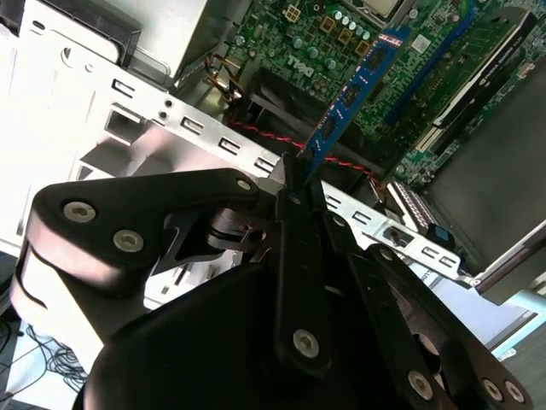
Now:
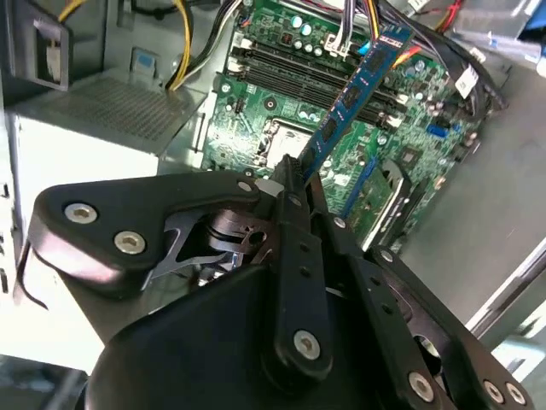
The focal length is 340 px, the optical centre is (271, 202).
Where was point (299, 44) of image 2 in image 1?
out of view
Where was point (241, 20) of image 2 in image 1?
out of view
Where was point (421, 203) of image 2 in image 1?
[497, 96]
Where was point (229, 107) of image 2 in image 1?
out of view
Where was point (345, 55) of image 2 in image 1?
out of view
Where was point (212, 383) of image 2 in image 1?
on the gripper
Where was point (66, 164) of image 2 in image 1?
out of view
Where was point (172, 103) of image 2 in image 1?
out of view
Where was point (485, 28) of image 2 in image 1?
out of view
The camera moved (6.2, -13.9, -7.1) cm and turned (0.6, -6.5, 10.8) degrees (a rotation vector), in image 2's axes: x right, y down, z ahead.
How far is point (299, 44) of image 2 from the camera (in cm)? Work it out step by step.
Match in image 1: out of view, so can't triangulate
Depth by eye ≈ 27.7 cm
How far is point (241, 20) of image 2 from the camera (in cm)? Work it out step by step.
Match in image 1: out of view, so can't triangulate
Depth by eye ≈ 27.4 cm
